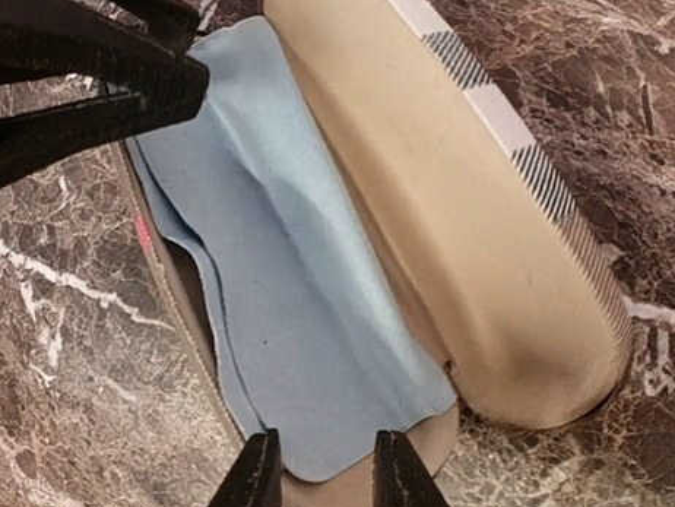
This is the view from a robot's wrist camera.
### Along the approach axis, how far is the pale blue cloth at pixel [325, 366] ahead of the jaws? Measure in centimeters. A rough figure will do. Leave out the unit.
3

